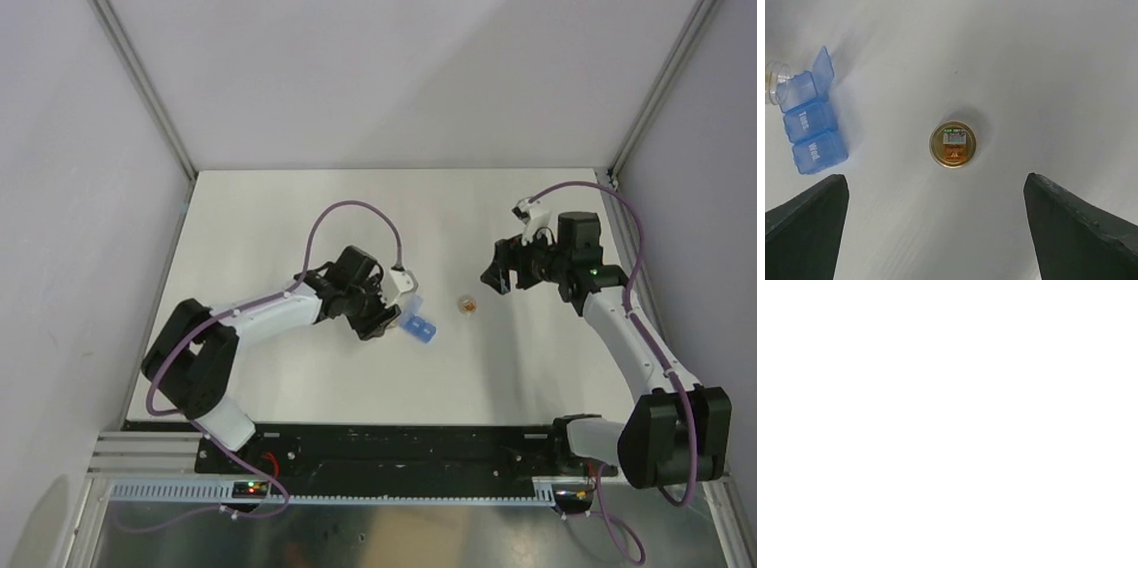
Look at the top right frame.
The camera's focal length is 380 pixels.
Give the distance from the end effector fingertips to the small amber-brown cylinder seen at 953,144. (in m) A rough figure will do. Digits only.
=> 0.15
